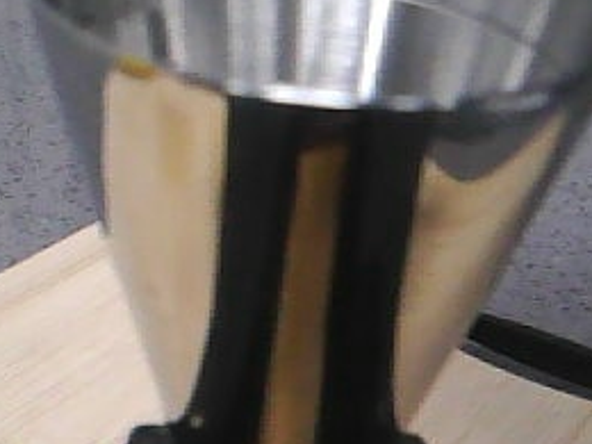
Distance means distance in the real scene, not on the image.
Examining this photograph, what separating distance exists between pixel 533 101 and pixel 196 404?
37 mm

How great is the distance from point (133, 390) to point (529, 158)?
0.650ft

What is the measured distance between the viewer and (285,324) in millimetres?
82

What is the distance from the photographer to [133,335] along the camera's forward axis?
0.284m

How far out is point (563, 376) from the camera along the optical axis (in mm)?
294

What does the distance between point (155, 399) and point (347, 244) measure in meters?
0.192

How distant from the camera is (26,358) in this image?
0.899 feet

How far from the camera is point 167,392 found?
0.097 meters

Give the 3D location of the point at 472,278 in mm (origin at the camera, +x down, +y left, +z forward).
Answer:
(4, -13, 85)

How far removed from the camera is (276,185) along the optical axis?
0.073 metres

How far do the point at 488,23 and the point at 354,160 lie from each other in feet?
0.163

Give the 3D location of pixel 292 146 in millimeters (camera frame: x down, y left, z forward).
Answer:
(-5, 0, 71)

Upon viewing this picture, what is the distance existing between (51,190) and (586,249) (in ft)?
0.608

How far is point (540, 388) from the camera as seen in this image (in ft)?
0.877

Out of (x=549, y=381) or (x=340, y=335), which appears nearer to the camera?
(x=340, y=335)

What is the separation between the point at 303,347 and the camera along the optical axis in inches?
3.28

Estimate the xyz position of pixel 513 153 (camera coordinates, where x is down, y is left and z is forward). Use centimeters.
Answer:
(-0.5, -1.5, 7.6)

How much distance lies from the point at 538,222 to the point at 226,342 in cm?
30.8

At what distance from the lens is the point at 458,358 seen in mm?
277

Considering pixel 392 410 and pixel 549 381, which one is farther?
pixel 549 381
